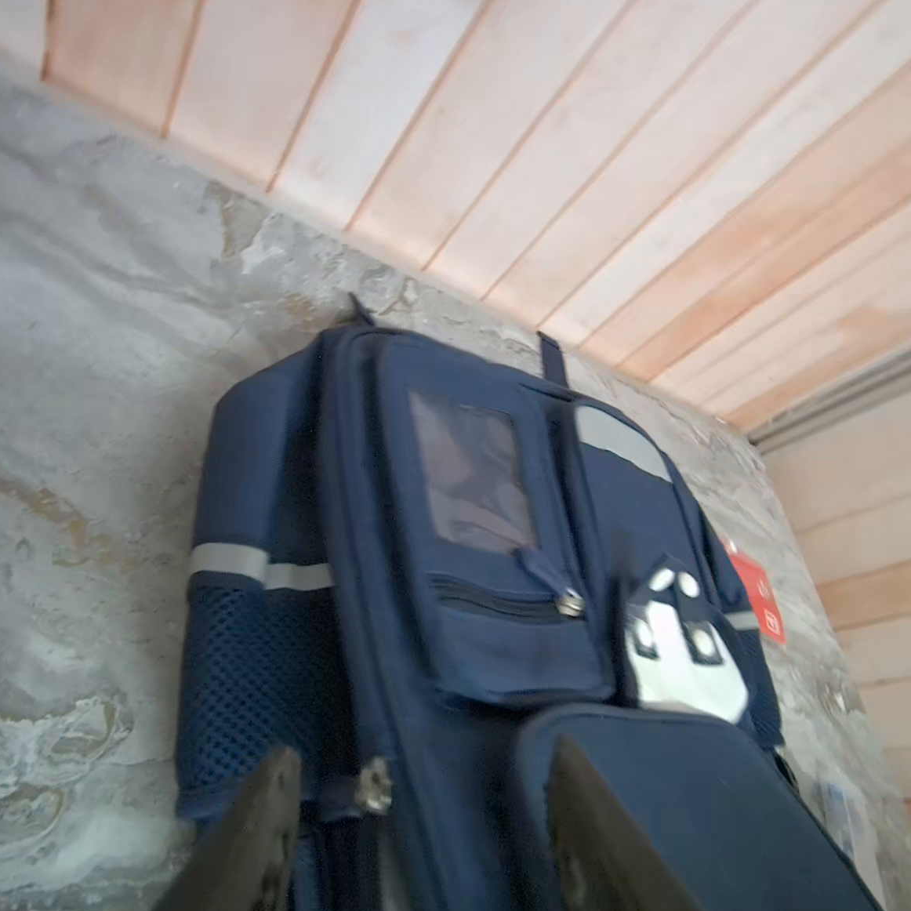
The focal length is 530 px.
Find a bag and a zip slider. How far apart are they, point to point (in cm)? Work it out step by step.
Bag: at (443, 517), depth: about 24.5 cm
Zip slider: at (537, 563), depth: about 27.4 cm
Difference across the image: about 5.6 cm
Depth difference = 27.4 - 24.5 = 2.9 cm
Distance = sqrt(difference across the image^2 + depth difference^2) = sqrt(5.6^2 + 2.9^2) = 6.3 cm
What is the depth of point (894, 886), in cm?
48.9
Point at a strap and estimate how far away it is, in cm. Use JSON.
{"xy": [553, 361], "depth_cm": 49.6}
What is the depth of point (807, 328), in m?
0.618
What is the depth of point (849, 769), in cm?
53.0
